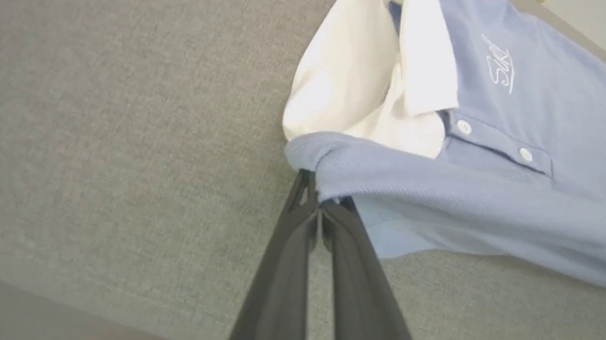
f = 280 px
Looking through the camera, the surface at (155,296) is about six inches away.
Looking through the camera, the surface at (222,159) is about six inches away.
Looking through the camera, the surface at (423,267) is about seven inches away.
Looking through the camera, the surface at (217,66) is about seven inches away.
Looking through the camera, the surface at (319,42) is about eight inches away.
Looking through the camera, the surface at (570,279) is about eight inches away.
